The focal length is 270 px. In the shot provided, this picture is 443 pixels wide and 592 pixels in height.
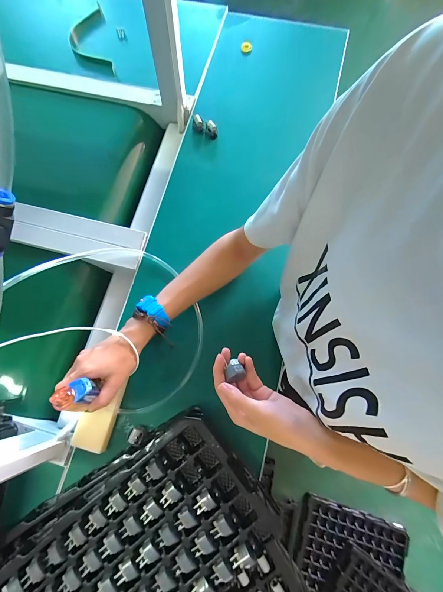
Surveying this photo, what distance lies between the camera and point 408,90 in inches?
7.83

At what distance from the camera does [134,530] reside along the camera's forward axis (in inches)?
13.47

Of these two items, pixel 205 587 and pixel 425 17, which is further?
pixel 425 17

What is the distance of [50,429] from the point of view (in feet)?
1.398

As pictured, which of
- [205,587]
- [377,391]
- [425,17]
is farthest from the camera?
[425,17]

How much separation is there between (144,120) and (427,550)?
1728 mm

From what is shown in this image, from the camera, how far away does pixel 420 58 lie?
19.4 cm

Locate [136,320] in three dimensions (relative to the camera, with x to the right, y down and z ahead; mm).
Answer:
(-130, 39, 405)

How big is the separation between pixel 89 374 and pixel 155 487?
0.179 meters

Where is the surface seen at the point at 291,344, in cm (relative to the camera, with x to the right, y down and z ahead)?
(9.4, 6.8, 37.9)

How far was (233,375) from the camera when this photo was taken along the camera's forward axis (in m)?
0.322

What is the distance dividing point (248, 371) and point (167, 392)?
17.1 cm

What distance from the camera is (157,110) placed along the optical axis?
633mm

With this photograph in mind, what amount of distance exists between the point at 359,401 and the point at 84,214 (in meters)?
0.959

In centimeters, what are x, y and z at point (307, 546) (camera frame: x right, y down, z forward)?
(31.4, 92.8, 98.1)

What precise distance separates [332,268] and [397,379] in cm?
11.4

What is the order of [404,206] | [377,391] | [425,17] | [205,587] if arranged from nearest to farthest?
[404,206] < [377,391] < [205,587] < [425,17]

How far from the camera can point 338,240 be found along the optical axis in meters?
0.274

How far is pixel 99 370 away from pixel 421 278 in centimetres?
36.9

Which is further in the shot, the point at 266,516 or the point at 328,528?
the point at 328,528

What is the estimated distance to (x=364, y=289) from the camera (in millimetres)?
241

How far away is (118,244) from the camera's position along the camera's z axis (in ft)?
1.686

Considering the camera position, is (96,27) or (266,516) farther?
(96,27)
